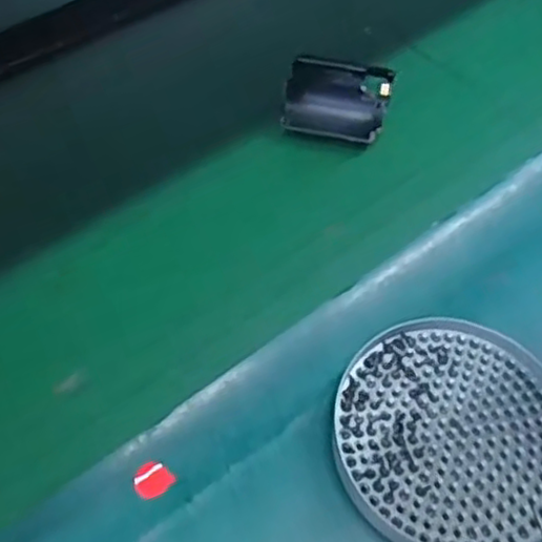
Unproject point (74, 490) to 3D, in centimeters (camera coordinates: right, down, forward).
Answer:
(-9.4, 10.4, 34.9)

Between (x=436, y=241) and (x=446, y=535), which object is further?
(x=436, y=241)

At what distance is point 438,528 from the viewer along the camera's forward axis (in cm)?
33.7

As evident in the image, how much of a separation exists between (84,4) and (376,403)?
405 millimetres

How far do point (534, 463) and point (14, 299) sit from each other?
0.970ft

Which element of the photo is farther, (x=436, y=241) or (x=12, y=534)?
(x=436, y=241)

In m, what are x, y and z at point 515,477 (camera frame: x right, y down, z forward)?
(0.115, 0.097, 0.350)

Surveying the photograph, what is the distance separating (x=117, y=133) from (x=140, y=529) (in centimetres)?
28.5

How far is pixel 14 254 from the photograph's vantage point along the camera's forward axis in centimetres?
44.0

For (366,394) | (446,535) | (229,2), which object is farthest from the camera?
(229,2)

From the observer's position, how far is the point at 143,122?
0.53 metres

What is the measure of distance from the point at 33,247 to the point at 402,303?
227 millimetres

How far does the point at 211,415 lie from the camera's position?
366mm

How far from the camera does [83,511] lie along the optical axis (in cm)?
34.5

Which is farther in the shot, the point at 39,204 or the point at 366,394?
the point at 39,204

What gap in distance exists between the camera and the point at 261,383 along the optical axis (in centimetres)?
38.0

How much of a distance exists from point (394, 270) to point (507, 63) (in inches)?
9.38

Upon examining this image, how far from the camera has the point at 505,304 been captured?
431 millimetres

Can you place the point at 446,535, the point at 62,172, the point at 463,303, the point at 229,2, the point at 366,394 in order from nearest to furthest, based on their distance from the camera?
the point at 446,535 < the point at 366,394 < the point at 463,303 < the point at 62,172 < the point at 229,2

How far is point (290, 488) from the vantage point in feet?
1.16

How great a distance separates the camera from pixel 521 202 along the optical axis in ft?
1.48

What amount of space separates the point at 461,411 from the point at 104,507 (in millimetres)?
179

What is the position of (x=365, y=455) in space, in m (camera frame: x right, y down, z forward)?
(0.045, 0.088, 0.353)
